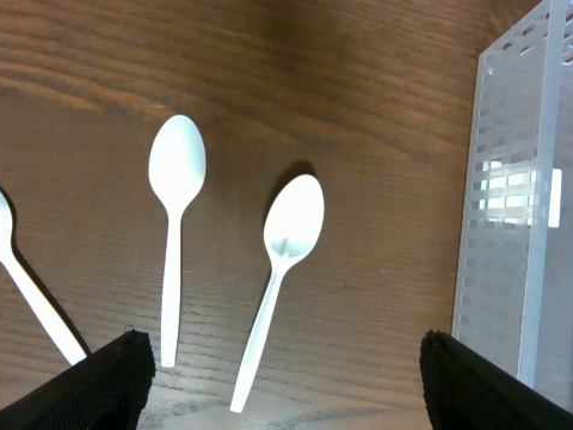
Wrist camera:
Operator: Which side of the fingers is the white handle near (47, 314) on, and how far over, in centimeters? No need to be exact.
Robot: The lateral move that lines the hand up with the white handle near (47, 314) is 15 cm to the left.
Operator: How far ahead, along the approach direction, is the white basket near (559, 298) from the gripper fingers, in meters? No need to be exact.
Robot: To be level with the white basket near (559, 298), the gripper must still advance 0.17 m.
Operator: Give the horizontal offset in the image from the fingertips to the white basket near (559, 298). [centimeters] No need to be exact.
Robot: Lining my fingers up with the white basket near (559, 298) takes a sideways move of 22 cm to the right.
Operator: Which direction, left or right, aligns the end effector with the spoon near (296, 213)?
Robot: To line up with the spoon near (296, 213), the gripper must shift right.
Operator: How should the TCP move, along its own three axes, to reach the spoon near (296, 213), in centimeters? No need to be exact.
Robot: The TCP reaches the spoon near (296, 213) after a tool-frame translation of 1 cm to the right, 4 cm down and 17 cm forward.
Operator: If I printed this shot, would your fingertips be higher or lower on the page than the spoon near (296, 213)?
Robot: In the shot, the fingertips appear lower than the spoon near (296, 213).
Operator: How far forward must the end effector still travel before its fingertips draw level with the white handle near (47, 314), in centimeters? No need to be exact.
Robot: The forward distance from the fingertips along the gripper's pointing direction to the white handle near (47, 314) is 13 cm.
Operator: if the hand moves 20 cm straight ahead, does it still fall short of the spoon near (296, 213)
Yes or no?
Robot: no
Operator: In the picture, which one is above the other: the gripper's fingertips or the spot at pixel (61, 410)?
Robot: In the picture, the gripper's fingertips are above the spot at pixel (61, 410).
